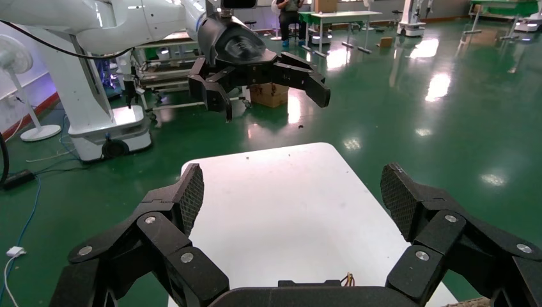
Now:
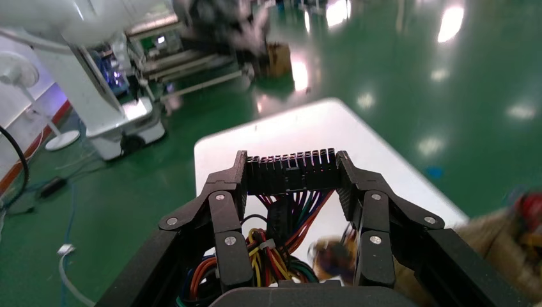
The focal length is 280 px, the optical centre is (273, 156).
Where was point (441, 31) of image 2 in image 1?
[429, 93]
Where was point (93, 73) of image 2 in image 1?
[90, 72]
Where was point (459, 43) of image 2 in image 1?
[445, 106]
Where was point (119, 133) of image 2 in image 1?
[103, 136]
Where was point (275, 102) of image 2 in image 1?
[266, 132]
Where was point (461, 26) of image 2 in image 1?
[447, 92]
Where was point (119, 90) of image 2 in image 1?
[112, 92]
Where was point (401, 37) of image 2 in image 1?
[394, 92]
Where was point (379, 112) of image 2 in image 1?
[366, 159]
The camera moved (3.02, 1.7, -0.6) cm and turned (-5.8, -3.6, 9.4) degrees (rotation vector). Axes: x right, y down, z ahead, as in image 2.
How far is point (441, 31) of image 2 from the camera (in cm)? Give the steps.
Same point in image 1: (429, 93)
Lens distortion: small
Without the rotation = (429, 93) rotated by (5.8, 3.6, -9.4) degrees = (443, 31)
Shift in x = 443 − 441 = 2 px, too small to triangulate
Depth ≈ 315.4 cm
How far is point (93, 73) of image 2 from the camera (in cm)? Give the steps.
Same point in image 1: (90, 72)
Lens distortion: small
Without the rotation = (90, 72) rotated by (5.8, 3.6, -9.4) degrees = (96, 74)
Shift in x = 96 − 93 = 3 px, too small to triangulate
Depth ≈ 222.7 cm
